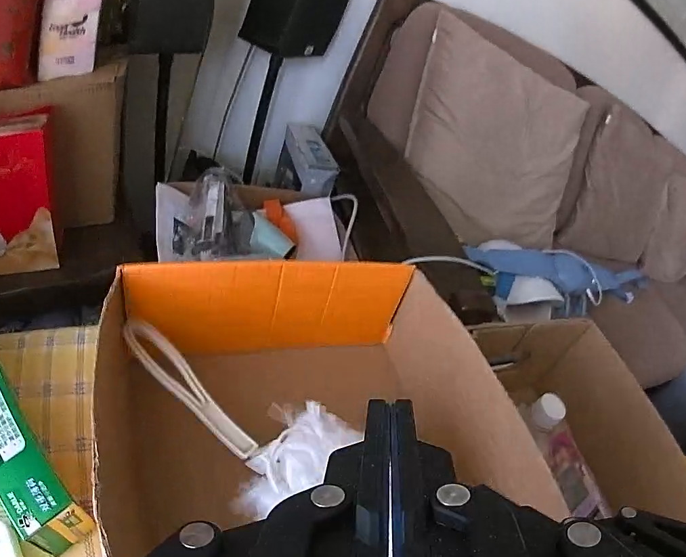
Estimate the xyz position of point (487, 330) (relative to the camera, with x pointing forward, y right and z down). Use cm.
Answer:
(38.3, 13.9, 4.9)

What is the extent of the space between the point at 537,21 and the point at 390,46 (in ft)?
1.682

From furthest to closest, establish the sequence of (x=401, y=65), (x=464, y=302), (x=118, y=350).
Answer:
(x=401, y=65) > (x=464, y=302) > (x=118, y=350)

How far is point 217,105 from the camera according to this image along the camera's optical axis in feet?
3.000

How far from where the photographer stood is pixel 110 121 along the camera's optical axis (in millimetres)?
542

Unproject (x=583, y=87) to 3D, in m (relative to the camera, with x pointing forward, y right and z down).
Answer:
(1.049, 0.725, -0.614)

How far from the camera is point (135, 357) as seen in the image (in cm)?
29.5

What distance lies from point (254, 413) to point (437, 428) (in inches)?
5.91

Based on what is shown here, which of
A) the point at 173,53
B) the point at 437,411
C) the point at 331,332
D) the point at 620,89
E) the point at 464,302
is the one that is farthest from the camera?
the point at 620,89

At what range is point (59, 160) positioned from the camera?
1.732 ft

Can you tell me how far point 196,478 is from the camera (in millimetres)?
254

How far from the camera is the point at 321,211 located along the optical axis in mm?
810

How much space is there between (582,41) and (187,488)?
1525 mm

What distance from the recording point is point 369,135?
891mm

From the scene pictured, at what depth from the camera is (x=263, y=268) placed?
298 millimetres

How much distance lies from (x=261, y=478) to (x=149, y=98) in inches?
31.18

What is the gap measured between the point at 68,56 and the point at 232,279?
513 millimetres

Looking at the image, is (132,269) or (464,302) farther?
(464,302)

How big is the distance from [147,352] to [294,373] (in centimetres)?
12.4

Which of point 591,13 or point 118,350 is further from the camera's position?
point 591,13

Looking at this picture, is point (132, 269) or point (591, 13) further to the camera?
point (591, 13)

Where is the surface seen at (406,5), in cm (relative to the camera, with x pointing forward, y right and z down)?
(85.8, 13.5, -67.3)

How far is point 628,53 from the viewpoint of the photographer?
1.122m
